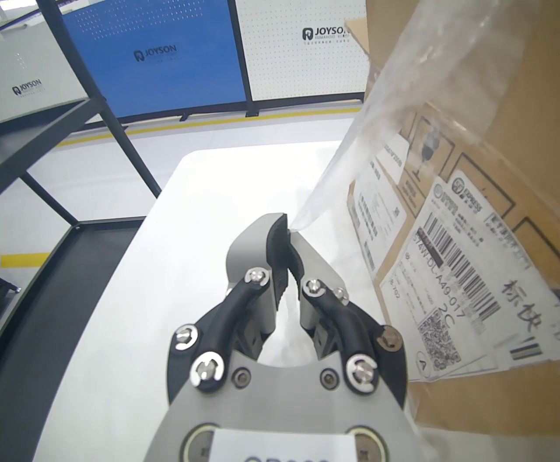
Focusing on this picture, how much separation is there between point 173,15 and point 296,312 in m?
2.60

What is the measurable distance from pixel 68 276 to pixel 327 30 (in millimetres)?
2505

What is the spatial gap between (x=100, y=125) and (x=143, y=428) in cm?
338.4

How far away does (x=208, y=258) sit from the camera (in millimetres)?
251

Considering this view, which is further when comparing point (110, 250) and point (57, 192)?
point (57, 192)

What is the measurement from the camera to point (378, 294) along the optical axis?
196 mm

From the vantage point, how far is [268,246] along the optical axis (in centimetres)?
10.4

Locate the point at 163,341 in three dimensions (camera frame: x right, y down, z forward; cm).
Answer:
(-11.5, 10.4, 19.2)

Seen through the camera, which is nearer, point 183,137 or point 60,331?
point 60,331

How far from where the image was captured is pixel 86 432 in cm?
14.7

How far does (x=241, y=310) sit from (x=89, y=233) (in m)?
0.85

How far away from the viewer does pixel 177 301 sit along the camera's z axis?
0.22 metres

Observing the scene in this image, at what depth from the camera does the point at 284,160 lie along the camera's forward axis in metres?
0.38

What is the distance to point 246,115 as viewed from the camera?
7.593 ft

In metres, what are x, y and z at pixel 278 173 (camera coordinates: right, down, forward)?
(-0.009, -0.099, 0.353)

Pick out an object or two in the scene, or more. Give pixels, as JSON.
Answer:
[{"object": "clear tape strip", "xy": [393, 100]}]

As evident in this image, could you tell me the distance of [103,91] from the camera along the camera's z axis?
203.5cm

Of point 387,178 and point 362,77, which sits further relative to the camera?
point 362,77
